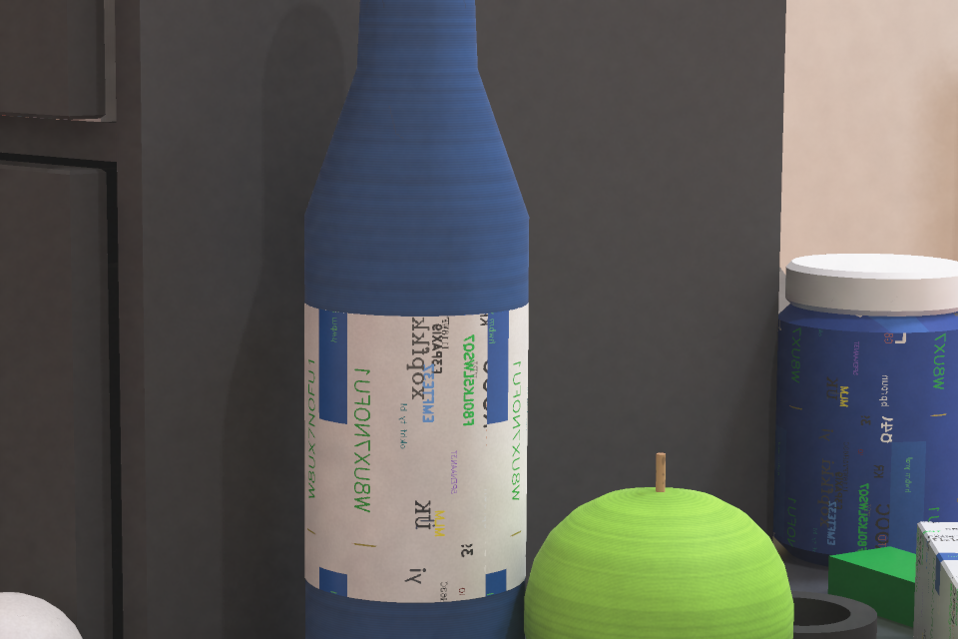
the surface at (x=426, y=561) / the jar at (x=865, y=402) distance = 242mm
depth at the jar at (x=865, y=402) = 795mm
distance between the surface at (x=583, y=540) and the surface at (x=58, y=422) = 142mm
